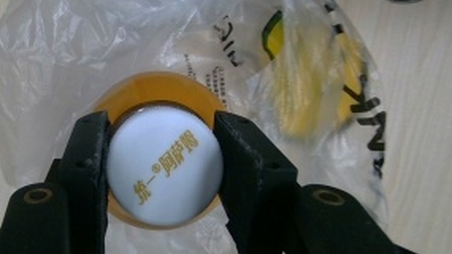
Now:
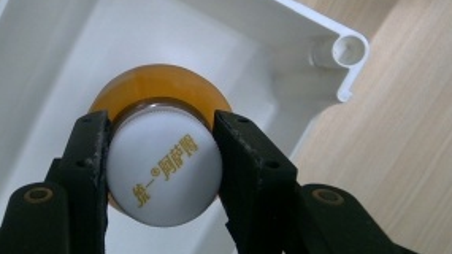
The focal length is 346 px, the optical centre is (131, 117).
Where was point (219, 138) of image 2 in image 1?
on the gripper
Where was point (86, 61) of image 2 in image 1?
out of view
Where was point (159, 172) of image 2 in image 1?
moved
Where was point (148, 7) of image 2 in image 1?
out of view
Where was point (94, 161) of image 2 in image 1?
on the gripper
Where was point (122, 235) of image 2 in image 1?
out of view
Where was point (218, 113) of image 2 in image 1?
on the gripper
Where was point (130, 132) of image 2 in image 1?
moved
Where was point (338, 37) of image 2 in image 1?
out of view
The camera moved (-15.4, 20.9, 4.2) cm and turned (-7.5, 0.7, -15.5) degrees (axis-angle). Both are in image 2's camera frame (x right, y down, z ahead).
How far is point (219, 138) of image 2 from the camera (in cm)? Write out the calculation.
In image 1: it moves with the camera, so can't triangulate
Depth: about 10.3 cm
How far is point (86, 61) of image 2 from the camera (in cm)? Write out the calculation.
In image 1: out of view, so can't triangulate
Depth: about 27.3 cm
